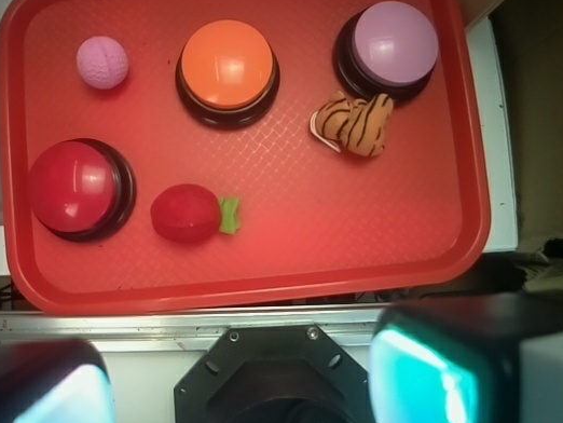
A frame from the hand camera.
Q1. From where this photo was taken, how far away is the red button at pixel x=76, y=189? Round it. Reply in plain English.
A1. 0.25 m from the camera.

Q2. What depth does the camera see pixel x=14, y=189 at? Round it. Reply in plain English.
A2. Estimated at 0.27 m.

Q3. Say the depth of the strawberry at pixel x=187, y=214. Round it. Reply in plain English.
A3. That's 0.26 m.

